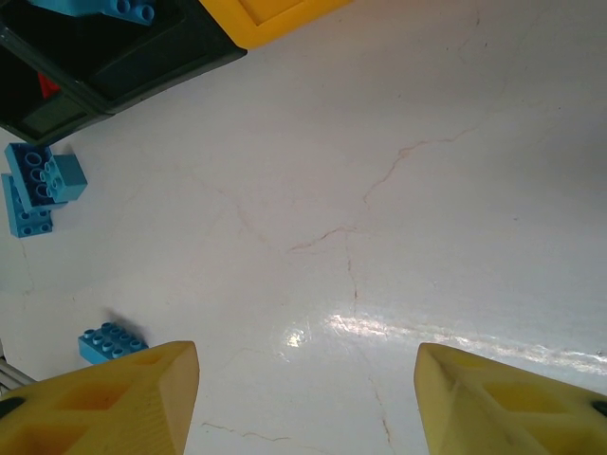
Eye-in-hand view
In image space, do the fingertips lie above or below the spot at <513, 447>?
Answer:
In the photo, the fingertips are above the spot at <513, 447>.
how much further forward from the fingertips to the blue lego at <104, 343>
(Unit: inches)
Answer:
In the pointing direction, the distance still to close between the jaws and the blue lego at <104, 343> is 6.8in.
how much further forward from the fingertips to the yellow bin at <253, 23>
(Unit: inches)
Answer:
In the pointing direction, the distance still to close between the jaws and the yellow bin at <253, 23> is 4.1in.
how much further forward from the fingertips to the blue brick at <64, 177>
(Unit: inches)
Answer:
In the pointing direction, the distance still to close between the jaws and the blue brick at <64, 177> is 9.2in.
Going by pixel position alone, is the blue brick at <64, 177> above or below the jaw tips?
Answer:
In the camera image, the blue brick at <64, 177> is above the jaw tips.
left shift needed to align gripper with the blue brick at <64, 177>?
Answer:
yes
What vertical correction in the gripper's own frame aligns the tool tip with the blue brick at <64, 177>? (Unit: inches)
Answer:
The up/down offset of the blue brick at <64, 177> from the tool axis, in the tool frame, is 1.3in down.
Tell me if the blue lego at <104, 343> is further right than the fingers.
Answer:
no
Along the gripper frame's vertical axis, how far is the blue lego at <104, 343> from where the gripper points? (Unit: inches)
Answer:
For the arm to point straight at the blue lego at <104, 343>, its up/down shift in the gripper frame is 6.5in down.
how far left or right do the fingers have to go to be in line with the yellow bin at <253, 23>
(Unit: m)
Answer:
For the fingers to line up with the yellow bin at <253, 23>, the hand should shift 0.022m left.
